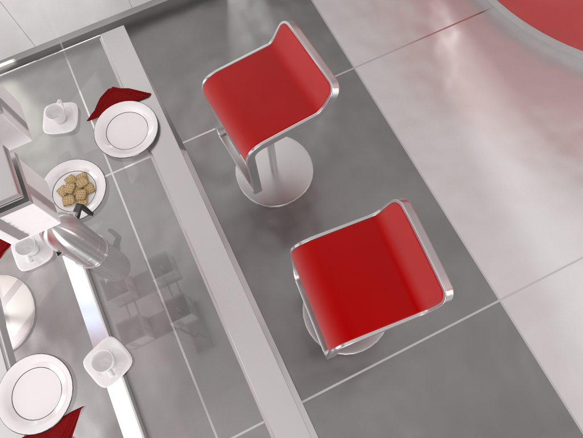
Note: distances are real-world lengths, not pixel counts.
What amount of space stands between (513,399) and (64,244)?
2031 mm

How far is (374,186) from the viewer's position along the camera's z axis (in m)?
2.68

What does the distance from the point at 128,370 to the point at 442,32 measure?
101 inches

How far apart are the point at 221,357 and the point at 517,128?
2.14 metres

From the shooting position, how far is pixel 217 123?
2.40 meters

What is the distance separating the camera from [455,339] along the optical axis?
2.41 m

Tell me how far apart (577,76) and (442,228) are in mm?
1234

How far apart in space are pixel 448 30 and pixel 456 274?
1474mm

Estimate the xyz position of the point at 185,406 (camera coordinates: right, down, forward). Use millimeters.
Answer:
(-293, 521, 1403)

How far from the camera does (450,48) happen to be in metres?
2.95

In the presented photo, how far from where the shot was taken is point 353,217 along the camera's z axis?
263 centimetres

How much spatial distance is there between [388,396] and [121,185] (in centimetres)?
153

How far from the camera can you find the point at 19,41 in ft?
9.36

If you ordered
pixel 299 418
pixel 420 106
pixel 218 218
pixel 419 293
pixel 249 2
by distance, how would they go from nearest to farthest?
1. pixel 299 418
2. pixel 419 293
3. pixel 218 218
4. pixel 420 106
5. pixel 249 2

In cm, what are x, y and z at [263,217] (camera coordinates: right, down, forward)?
(-15, -1, 264)

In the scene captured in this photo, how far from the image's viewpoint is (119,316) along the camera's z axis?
58.8 inches

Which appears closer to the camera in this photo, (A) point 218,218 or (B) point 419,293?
(B) point 419,293

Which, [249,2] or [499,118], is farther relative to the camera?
[249,2]

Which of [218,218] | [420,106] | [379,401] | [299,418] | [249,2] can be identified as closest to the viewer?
[299,418]

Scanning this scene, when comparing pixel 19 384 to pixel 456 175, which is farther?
pixel 456 175

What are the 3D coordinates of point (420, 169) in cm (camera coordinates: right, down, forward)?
(69, -26, 270)

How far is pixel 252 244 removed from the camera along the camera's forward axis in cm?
259

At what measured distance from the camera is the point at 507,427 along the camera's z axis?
227cm
